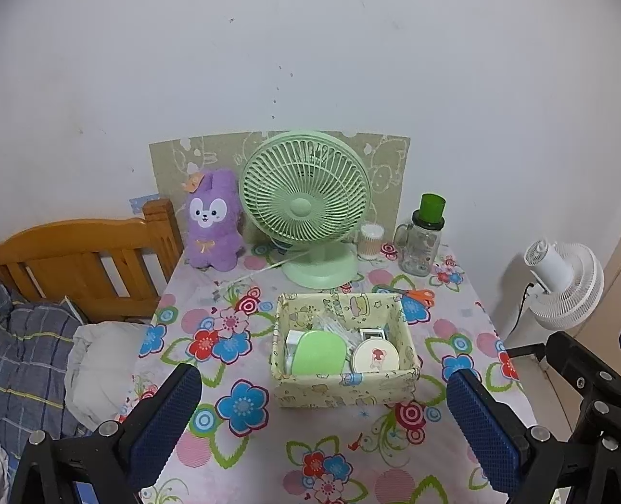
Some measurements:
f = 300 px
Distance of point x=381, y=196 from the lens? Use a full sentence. From the lens, point x=381, y=196 is about 70.4 centimetres away.
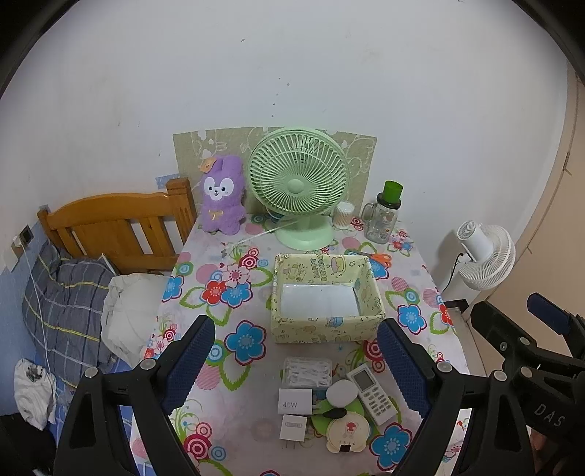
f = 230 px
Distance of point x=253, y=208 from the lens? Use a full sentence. From the lens, point x=253, y=208 is about 72.0 centimetres away.
